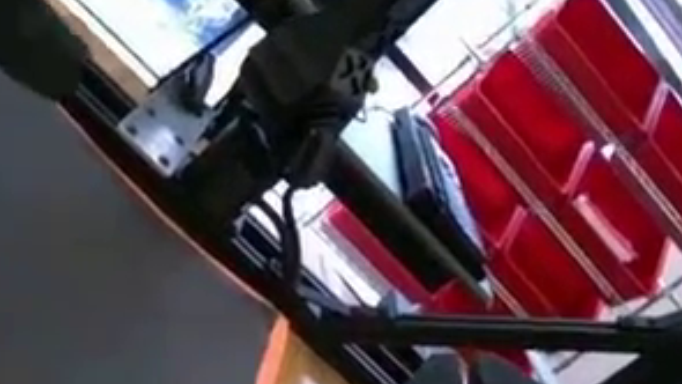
Pixel [542, 98] has a depth from the camera of 245 cm.
The real-world distance between pixel [560, 183] and pixel [68, 253] is approximately 222 cm.
Taking depth into account, pixel [535, 112] and pixel [542, 98] are 5 cm apart.
The real-world distance between pixel [299, 75] and pixel [666, 17] is approximately 227 cm.
